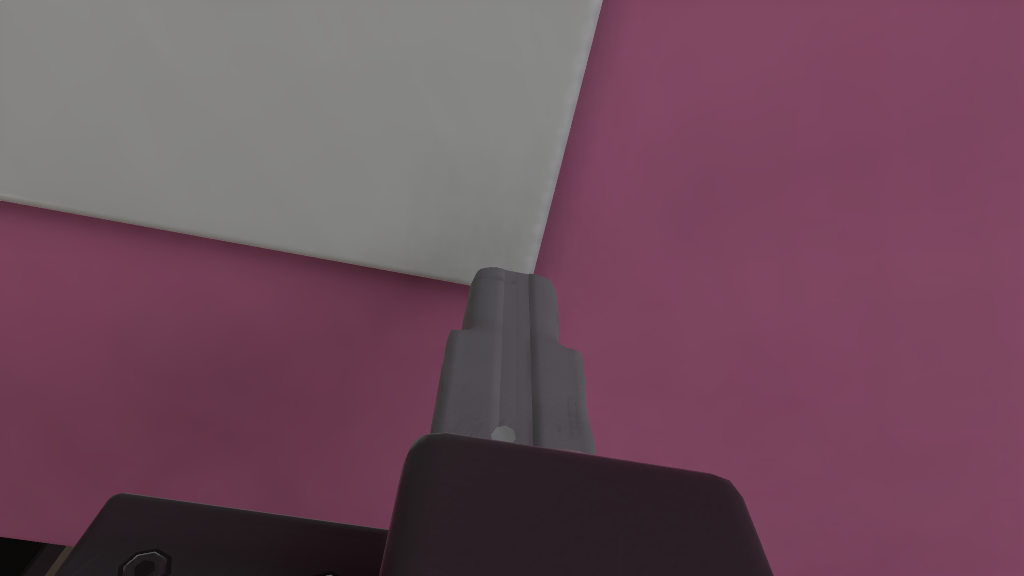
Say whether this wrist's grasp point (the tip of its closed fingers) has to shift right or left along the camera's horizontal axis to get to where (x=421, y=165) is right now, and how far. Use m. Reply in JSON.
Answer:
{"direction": "left", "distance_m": 0.023}

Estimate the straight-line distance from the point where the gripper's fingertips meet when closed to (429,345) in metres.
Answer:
0.058

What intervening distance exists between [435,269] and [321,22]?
0.236 feet

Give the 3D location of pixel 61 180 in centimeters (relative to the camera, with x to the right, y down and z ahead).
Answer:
(-12.5, -3.0, 17.1)

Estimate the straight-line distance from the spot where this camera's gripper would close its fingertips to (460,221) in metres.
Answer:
0.034

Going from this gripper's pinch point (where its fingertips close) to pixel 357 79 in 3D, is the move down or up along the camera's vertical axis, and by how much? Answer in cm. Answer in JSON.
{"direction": "up", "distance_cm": 6.0}

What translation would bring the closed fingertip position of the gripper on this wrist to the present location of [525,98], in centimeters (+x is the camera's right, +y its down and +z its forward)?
(0.5, -5.6, -0.1)

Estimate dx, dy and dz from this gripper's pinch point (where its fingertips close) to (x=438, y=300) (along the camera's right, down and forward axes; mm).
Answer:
(-22, -3, 41)

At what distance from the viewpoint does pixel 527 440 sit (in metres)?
0.102

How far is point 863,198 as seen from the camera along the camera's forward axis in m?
0.178

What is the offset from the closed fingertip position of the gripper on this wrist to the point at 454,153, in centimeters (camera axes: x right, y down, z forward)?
(-1.4, -4.4, 0.7)

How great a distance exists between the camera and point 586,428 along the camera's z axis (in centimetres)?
10.6

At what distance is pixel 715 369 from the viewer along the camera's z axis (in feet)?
0.694

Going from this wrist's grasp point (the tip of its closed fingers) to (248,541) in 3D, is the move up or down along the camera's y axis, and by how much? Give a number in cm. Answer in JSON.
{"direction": "down", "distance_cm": 2.0}

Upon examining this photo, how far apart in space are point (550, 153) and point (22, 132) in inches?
5.55

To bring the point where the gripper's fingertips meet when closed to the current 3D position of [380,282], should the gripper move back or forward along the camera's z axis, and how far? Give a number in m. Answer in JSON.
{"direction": "forward", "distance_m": 0.038}

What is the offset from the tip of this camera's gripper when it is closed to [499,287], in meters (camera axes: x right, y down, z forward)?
(-0.001, -0.008, -0.017)

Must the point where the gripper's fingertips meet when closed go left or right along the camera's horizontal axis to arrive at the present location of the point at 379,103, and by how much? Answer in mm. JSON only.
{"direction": "left", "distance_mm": 32}

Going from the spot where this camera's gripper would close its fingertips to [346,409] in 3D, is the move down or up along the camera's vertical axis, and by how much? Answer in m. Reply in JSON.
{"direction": "down", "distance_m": 0.037}

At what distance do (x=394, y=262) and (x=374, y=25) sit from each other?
0.065 meters
